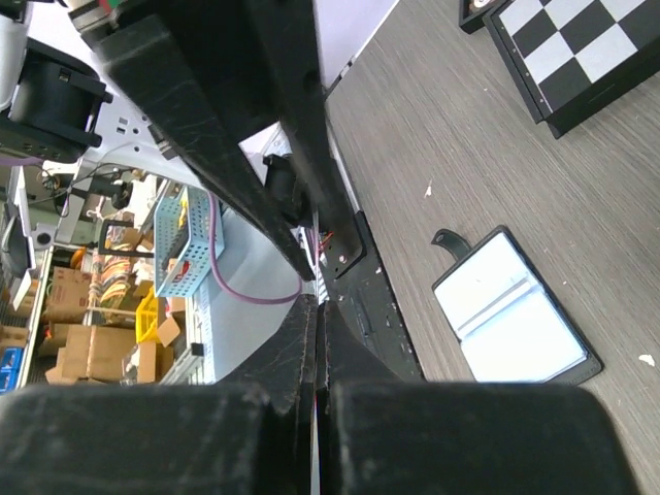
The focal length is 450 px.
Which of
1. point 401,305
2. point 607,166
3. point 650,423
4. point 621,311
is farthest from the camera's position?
point 401,305

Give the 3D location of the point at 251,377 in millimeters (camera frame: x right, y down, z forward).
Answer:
(-13, 22, 76)

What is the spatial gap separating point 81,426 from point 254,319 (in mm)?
783

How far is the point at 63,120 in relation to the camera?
1.367 ft

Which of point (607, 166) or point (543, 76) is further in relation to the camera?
point (543, 76)

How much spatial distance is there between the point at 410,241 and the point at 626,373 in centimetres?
26.3

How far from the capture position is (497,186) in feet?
1.497

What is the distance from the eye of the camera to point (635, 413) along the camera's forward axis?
318 mm

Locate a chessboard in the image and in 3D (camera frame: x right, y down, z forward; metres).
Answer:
[611, 53], at (0.225, -0.156, 0.356)

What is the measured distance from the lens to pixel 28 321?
3628 millimetres

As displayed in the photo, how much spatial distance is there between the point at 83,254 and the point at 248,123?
4545 millimetres

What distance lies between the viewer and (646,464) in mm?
308

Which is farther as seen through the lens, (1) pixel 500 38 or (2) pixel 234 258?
(2) pixel 234 258

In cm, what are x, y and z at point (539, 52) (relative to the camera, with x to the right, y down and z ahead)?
(19.3, -18.0, 40.9)

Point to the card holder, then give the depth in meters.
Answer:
[513, 306], 0.404 meters

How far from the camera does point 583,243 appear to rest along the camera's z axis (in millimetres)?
376

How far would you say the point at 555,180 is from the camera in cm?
40.8

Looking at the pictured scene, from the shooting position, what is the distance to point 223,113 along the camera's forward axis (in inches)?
6.19

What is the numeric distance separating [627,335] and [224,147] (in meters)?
0.331
